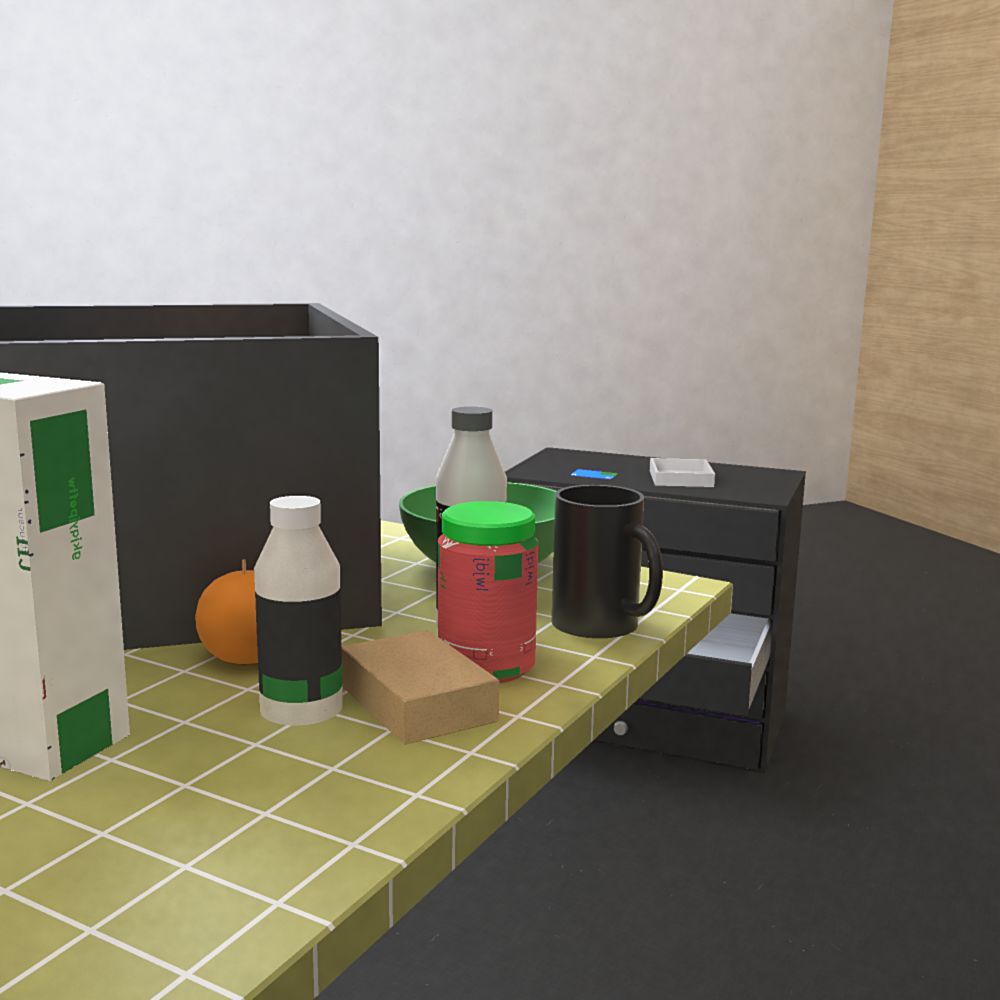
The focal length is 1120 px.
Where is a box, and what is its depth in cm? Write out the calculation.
Location: (419, 686)
Endpoints: (356, 698), (489, 673)
Size in the image = sqrt((489 - 356)^2 + (698 - 673)^2) = 135 px
Actual size ≈ 8.9 cm
Depth = focal length * actual size / size in the image = 1120 * 8.9 / 135 = 73.8 cm
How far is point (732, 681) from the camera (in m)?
1.938
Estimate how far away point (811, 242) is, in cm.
400.2
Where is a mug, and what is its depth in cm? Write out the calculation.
Location: (601, 561)
Endpoints: (605, 637), (610, 486)
Size in the image = sqrt((610 - 605)^2 + (637 - 486)^2) = 151 px
Actual size ≈ 11.9 cm
Depth = focal length * actual size / size in the image = 1120 * 11.9 / 151 = 88.3 cm
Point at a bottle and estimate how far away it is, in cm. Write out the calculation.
Location: (298, 617)
Endpoints: (294, 496), (302, 724)
Size in the image = sqrt((302 - 294)^2 + (724 - 496)^2) = 228 px
Actual size ≈ 14.0 cm
Depth = focal length * actual size / size in the image = 1120 * 14.0 / 228 = 68.8 cm
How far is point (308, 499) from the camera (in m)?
0.686
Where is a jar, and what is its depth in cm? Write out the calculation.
Location: (489, 585)
Endpoints: (438, 592), (536, 592)
Size in the image = 536 - 438 = 98 px
Actual size ≈ 6.5 cm
Depth = focal length * actual size / size in the image = 1120 * 6.5 / 98 = 74.3 cm
